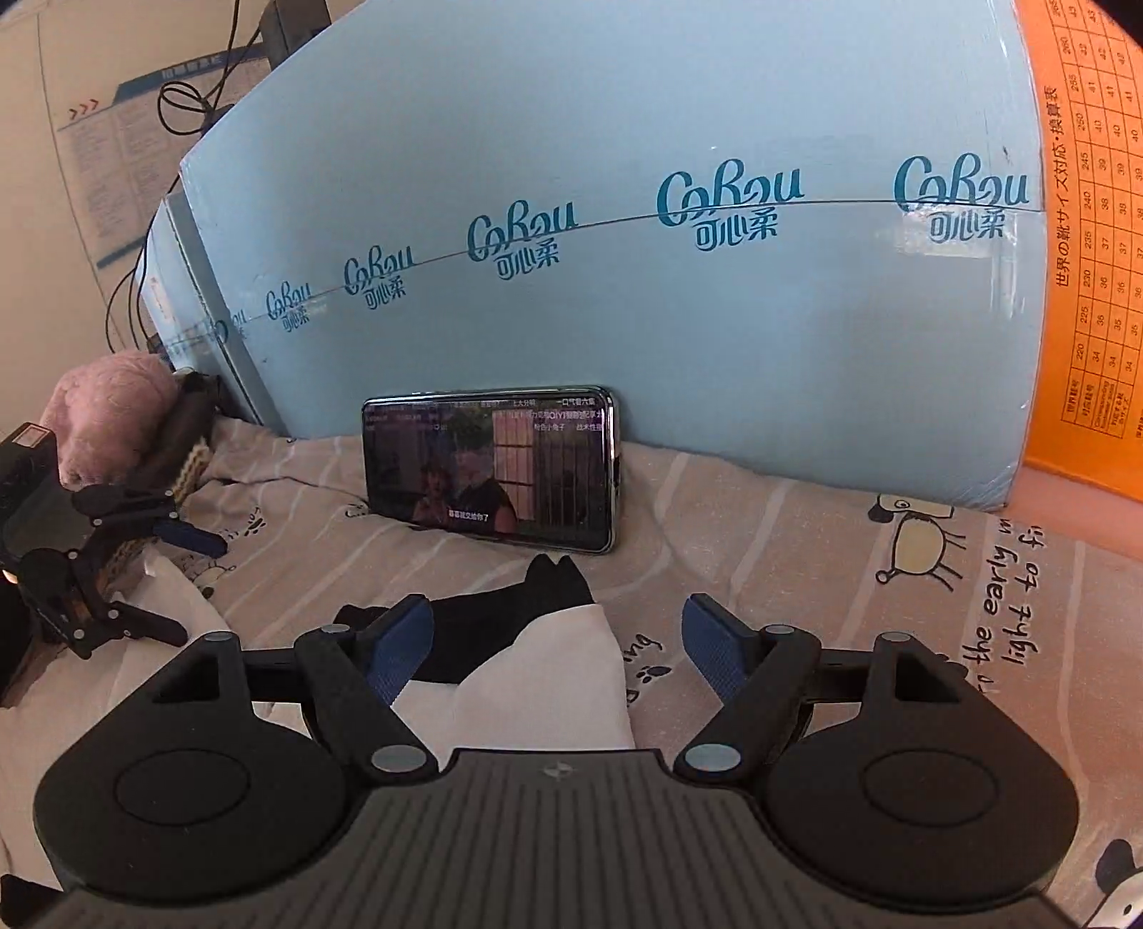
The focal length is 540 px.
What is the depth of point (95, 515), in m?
0.28
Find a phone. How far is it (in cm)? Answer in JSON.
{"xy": [513, 466], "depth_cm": 25.4}
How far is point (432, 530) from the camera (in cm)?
27.4
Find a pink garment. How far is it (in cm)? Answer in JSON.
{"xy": [105, 411], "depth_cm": 35.1}
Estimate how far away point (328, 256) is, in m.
0.26
